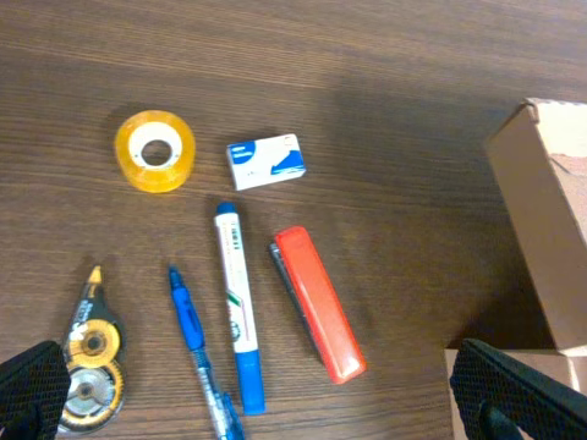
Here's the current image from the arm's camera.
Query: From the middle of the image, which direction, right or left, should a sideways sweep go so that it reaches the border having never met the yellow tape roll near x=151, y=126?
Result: Right
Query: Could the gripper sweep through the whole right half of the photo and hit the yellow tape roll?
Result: No
